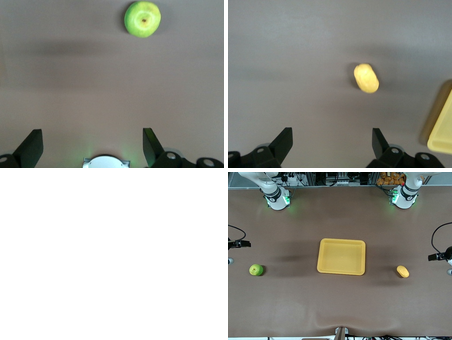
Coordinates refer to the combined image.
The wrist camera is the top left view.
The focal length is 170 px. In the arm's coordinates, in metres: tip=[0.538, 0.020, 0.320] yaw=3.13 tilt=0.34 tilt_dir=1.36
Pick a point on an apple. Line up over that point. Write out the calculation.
Apple: at (142, 18)
Spot straight below the gripper: (107, 39)
Gap right in the image ≈ 0.079 m
Gap up in the image ≈ 0.064 m
Image right, in the arm's axes = (cos(yaw), sin(yaw)) = (cos(3.13), sin(3.13)) = (-1.000, 0.012)
Image up, in the arm's axes = (-sin(yaw), cos(yaw)) = (-0.012, -1.000)
Move = gap right · image right + gap up · image up = 0.079 · (-1.000, 0.012) + 0.064 · (-0.012, -1.000) = (-0.080, -0.063) m
Goal = tip + move = (0.538, 0.020) + (-0.080, -0.063) = (0.458, -0.043) m
Length of the move = √((-0.080)² + (-0.063)²) = 0.102 m
Lined up before the move (within 0.02 m)? 0.102 ≥ 0.02, so no
